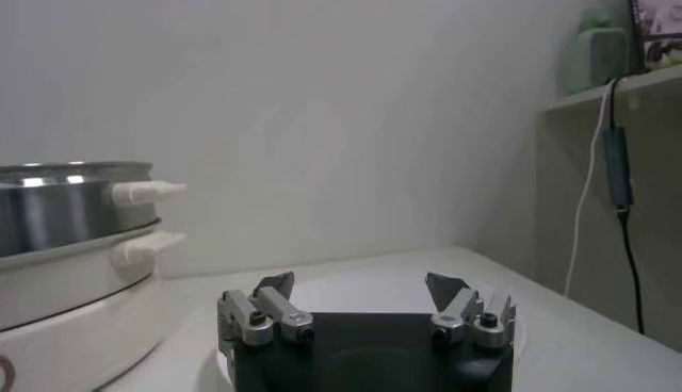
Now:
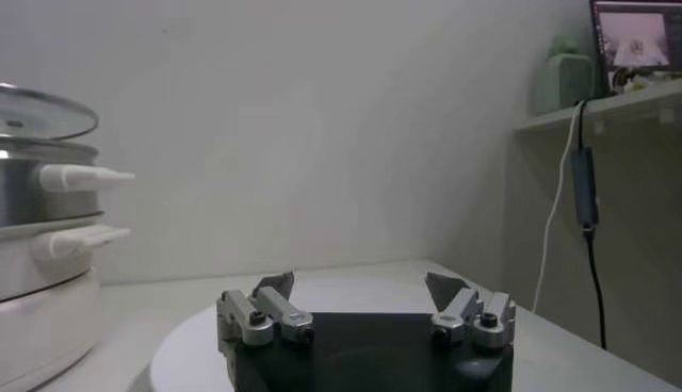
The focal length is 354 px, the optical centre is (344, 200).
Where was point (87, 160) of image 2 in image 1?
[145, 174]
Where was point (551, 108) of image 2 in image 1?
[582, 86]
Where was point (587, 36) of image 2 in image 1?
[621, 6]
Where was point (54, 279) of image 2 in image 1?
[130, 280]
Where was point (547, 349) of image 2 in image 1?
[575, 333]
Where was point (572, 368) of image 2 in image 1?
[600, 350]
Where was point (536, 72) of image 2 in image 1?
[565, 50]
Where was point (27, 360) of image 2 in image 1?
[116, 349]
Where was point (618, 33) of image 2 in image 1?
[654, 1]
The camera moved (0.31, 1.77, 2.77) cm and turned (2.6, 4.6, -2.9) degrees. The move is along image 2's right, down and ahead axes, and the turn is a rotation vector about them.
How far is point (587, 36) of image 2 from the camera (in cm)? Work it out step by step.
Same point in image 1: (621, 6)
Lens distortion: small
Without the rotation = (621, 6) rotated by (-2.6, -4.6, 2.9) degrees = (581, 49)
Disparity in y = 49 - 36 = 13 px
Pixels from centre = 49 - 200 = -151 px
Depth = (focal length × move down - pixels from centre × move ahead) / disparity = (354 × 1.77 - (-151) × 2.77) / 13 = (626.58 - (-418.27)) / 13 = 1044.85 / 13 = 80.4 cm
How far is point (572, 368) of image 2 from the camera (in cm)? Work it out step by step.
Same point in image 1: (600, 350)
Lens distortion: small
Without the rotation = (600, 350) rotated by (-2.6, -4.6, 2.9) degrees = (556, 373)
Disparity in x = 556 - 572 = -16 px
Pixels from centre = 556 - 344 = 212 px
Depth = (focal length × move right - pixels from centre × move ahead) / disparity = (354 × 0.31 - 212 × 2.77) / (-16) = (109.74 - 587.24) / (-16) = -477.5 / (-16) = 29.8 cm
